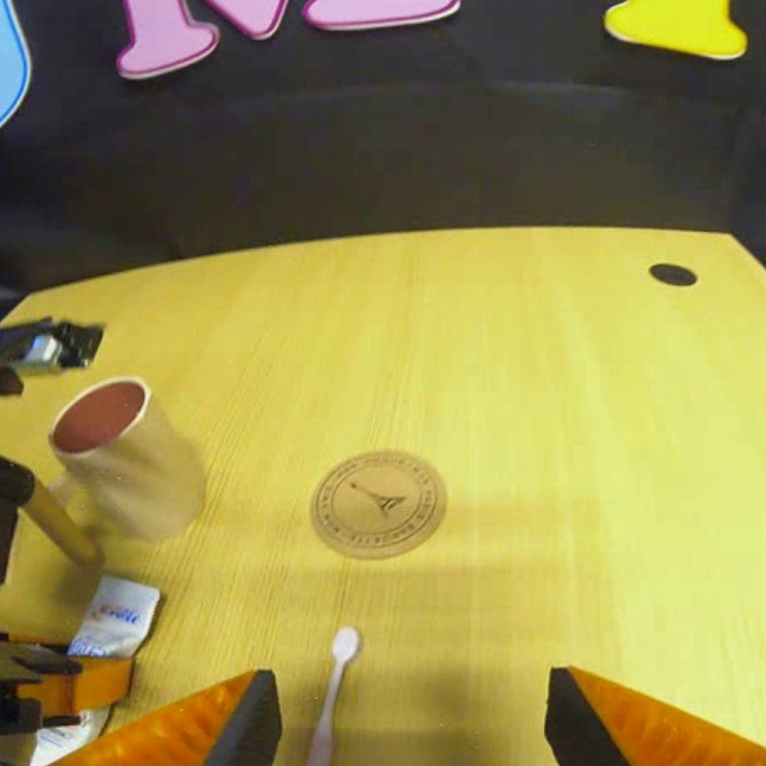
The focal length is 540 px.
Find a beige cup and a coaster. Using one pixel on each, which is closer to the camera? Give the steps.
Beige cup: at (126, 459), depth ≈ 29.7 cm
Coaster: at (380, 493), depth ≈ 35.5 cm
Compare the depths: 29.7 < 35.5
Closer to the camera: beige cup
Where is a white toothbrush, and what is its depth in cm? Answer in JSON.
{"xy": [343, 639], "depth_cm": 27.7}
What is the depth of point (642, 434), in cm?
34.9
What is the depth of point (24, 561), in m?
0.362
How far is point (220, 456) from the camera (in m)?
0.410
